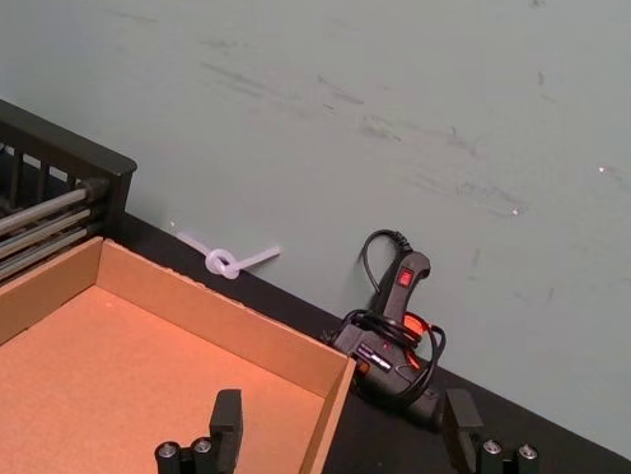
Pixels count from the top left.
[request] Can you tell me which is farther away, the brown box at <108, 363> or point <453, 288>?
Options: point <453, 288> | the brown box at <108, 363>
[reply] point <453, 288>
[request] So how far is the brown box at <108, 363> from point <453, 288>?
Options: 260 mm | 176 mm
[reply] 260 mm
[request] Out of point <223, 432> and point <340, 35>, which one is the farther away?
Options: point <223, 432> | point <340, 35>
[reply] point <340, 35>
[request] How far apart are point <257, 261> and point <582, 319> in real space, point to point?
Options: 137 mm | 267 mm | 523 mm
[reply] 267 mm
